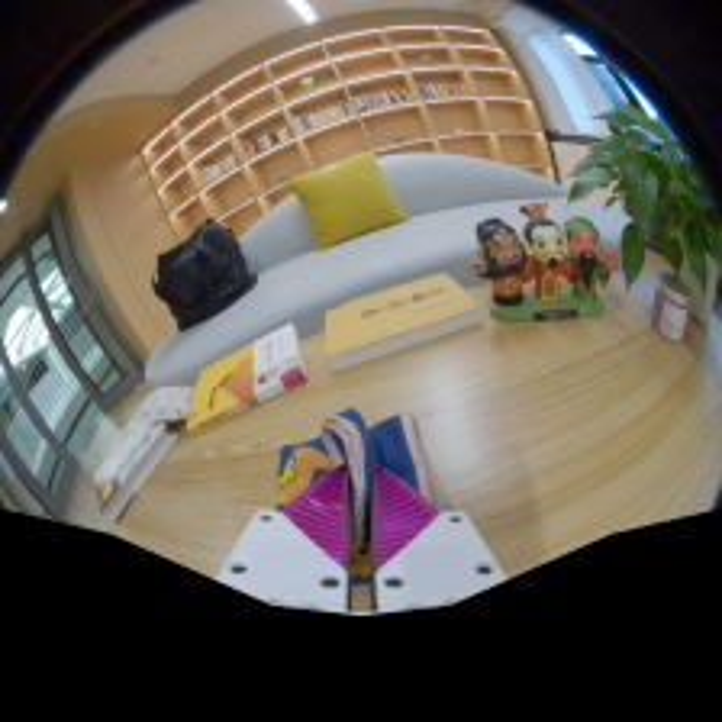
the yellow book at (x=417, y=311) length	20.5cm
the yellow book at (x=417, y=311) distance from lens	36.2cm
